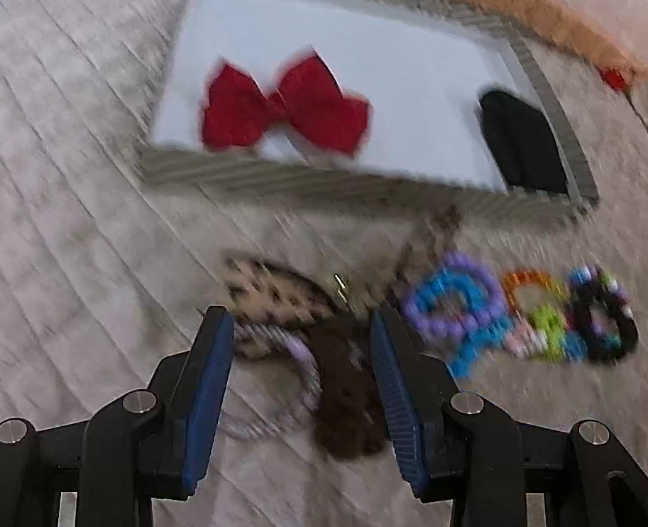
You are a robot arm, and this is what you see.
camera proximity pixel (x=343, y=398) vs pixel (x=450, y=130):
pixel (x=343, y=398)
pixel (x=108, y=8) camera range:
11.7in
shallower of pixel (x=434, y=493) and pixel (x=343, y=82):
pixel (x=434, y=493)
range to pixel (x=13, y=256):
7.7in
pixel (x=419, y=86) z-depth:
13.4in
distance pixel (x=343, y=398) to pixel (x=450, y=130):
9.2in
